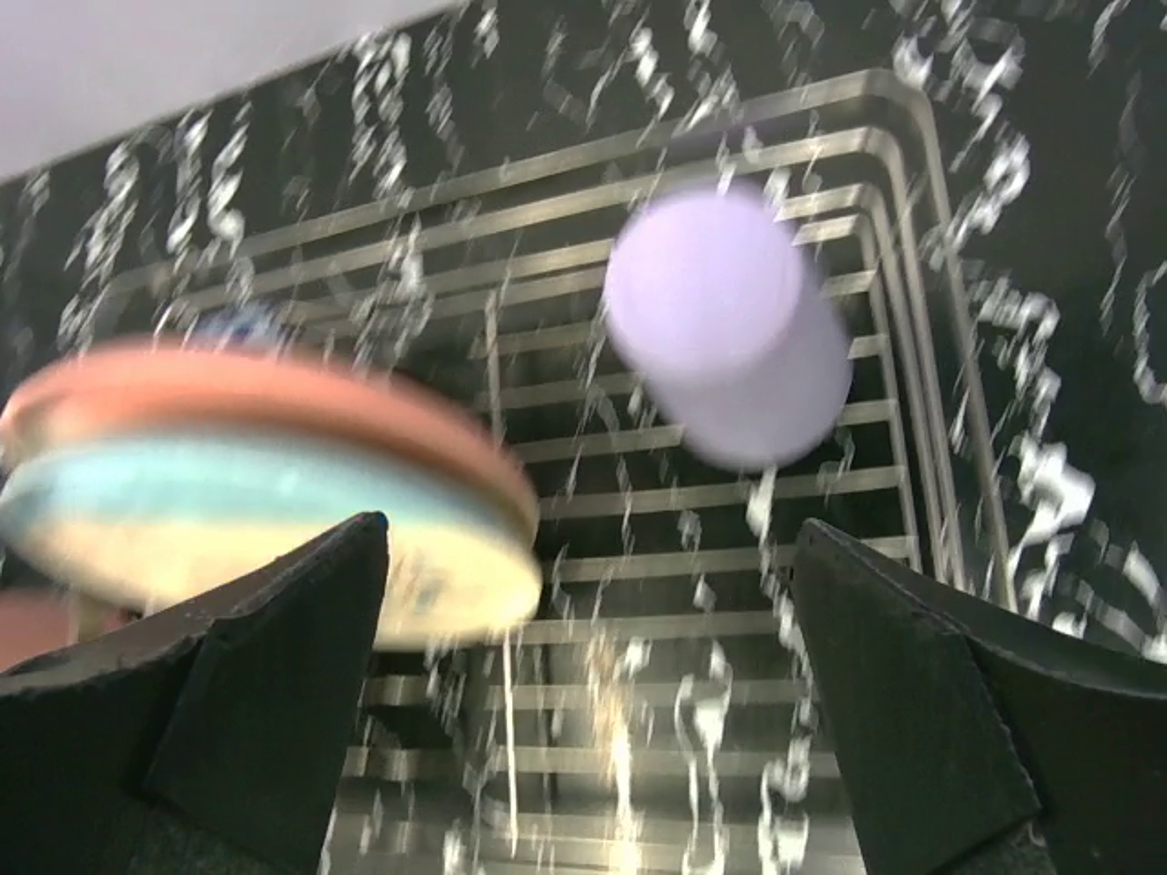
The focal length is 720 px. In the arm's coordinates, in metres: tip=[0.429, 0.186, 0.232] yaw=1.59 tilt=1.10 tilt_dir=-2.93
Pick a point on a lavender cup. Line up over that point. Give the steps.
Lavender cup: pixel (726, 327)
Going straight down, the gripper lands at: (745, 565)
Gap right in the image ~ 0.022 m (measured parallel to the ground, though from here the point appears left of the landing spot)
Gap up in the image ~ 0.064 m
Image right, in the arm's axes = (cos(yaw), sin(yaw)) = (cos(1.59), sin(1.59)) = (-0.019, 1.000)
Image up, in the arm's axes = (-sin(yaw), cos(yaw)) = (-1.000, -0.019)
Move = gap right * image right + gap up * image up = 0.022 * (-0.019, 1.000) + 0.064 * (-1.000, -0.019) = (-0.064, 0.021) m
Target = tip + move = (0.429, 0.186) + (-0.064, 0.021) = (0.365, 0.207) m
Distance to move = sqrt((-0.064)**2 + 0.021**2) = 0.067 m
Already lined up (within 0.02 m)? 0.067 >= 0.02, so no
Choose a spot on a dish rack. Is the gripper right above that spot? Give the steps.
Dish rack: pixel (633, 733)
Going straight down, the gripper lands at: (745, 565)
Gap right in the image ~ -0.060 m
Gap up in the image ~ -0.082 m
Image right, in the arm's axes = (cos(yaw), sin(yaw)) = (cos(1.59), sin(1.59)) = (-0.019, 1.000)
Image up, in the arm's axes = (-sin(yaw), cos(yaw)) = (-1.000, -0.019)
Move = gap right * image right + gap up * image up = -0.060 * (-0.019, 1.000) + (-0.082) * (-1.000, -0.019) = (0.083, -0.058) m
Target = tip + move = (0.429, 0.186) + (0.083, -0.058) = (0.512, 0.128) m
Distance to move = sqrt(0.083**2 + (-0.058)**2) = 0.101 m
Lined up (within 0.02 m)? 0.101 >= 0.02, so no
